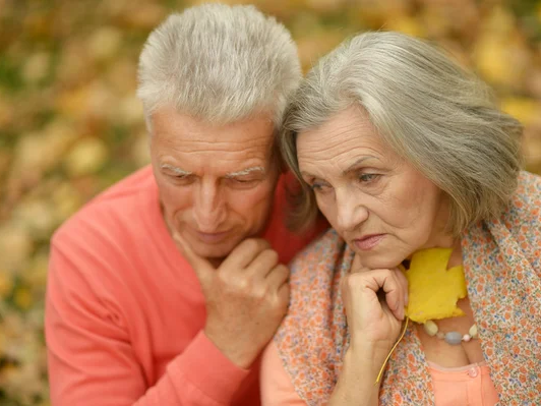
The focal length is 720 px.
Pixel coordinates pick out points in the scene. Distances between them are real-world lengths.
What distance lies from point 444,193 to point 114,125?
2.70 m

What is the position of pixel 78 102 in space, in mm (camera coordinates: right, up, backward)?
(-1245, 654, -4684)

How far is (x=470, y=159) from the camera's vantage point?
2.20 meters

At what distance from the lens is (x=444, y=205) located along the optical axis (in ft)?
7.74

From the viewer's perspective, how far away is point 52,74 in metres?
4.95

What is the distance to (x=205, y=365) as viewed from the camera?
2442 millimetres

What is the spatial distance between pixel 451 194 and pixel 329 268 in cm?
50

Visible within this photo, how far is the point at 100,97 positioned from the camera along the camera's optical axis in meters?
4.70

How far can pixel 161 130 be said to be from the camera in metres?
2.31

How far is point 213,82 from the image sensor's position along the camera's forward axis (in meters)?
2.21

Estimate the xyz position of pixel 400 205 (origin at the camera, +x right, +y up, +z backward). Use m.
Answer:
(0.39, -0.01, -2.16)

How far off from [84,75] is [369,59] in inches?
125

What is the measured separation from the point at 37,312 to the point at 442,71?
2446mm

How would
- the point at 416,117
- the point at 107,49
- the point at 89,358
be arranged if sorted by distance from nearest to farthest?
the point at 416,117
the point at 89,358
the point at 107,49

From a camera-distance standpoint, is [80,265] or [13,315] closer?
[80,265]

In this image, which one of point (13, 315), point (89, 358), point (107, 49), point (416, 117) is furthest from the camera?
point (107, 49)

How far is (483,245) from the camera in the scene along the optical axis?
236 cm

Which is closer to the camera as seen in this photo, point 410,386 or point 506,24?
point 410,386

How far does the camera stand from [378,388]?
2241 mm

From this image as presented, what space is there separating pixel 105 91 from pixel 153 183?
215 cm

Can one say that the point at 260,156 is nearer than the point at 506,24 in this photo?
Yes

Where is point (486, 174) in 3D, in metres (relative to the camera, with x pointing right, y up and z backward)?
(0.67, 0.09, -2.23)

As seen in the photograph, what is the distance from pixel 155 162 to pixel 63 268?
0.57 metres
